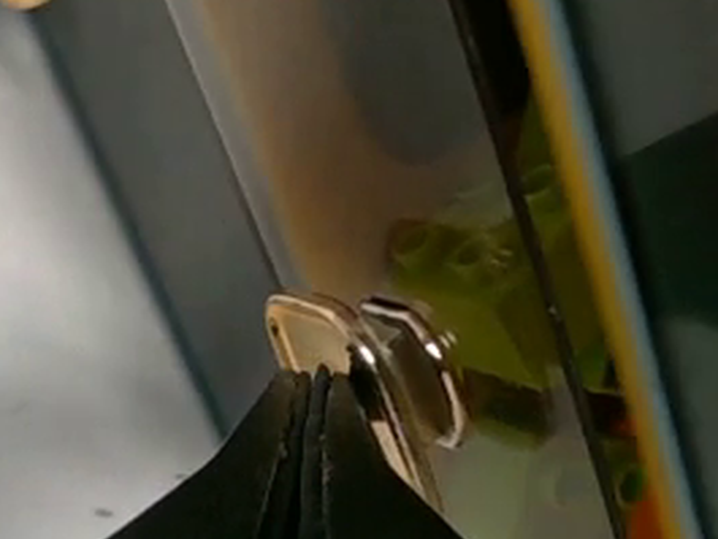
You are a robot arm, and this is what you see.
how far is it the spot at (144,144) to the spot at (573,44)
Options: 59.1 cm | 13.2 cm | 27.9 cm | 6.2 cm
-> 13.2 cm
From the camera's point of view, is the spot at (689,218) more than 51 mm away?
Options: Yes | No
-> Yes
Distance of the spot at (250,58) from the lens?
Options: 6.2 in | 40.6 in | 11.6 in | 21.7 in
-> 6.2 in
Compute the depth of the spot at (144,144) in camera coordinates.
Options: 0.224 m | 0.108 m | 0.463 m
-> 0.224 m
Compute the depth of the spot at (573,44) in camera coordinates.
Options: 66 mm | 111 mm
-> 111 mm
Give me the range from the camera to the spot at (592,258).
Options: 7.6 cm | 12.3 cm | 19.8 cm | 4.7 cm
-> 12.3 cm
